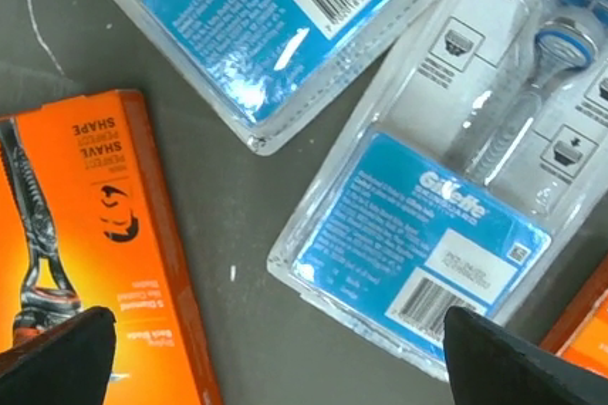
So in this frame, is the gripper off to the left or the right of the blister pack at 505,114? left
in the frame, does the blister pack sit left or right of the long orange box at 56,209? right
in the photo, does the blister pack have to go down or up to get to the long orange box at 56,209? down
